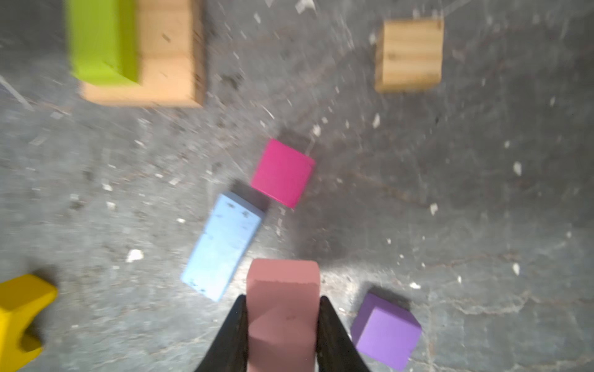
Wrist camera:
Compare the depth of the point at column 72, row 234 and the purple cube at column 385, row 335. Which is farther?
the point at column 72, row 234
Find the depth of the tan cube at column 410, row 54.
11.0 centimeters
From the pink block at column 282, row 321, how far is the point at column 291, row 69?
12.9 centimeters
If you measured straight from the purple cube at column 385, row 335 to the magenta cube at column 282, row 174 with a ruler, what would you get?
10.7 centimeters
